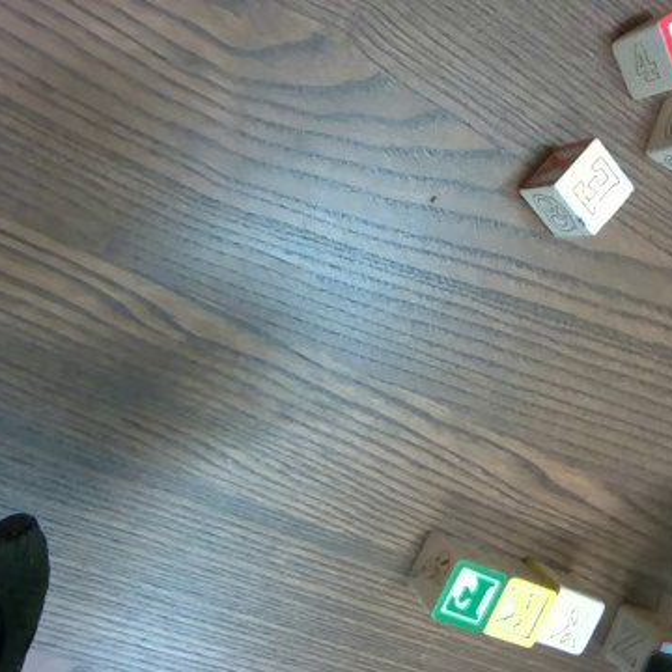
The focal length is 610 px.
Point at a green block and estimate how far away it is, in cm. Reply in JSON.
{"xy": [475, 585], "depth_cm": 27.2}
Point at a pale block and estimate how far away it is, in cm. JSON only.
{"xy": [579, 187], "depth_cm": 25.8}
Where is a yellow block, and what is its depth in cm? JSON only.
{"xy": [525, 603], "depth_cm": 28.1}
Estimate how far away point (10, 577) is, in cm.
8.4
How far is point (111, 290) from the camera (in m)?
0.239
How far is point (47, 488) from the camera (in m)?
0.242
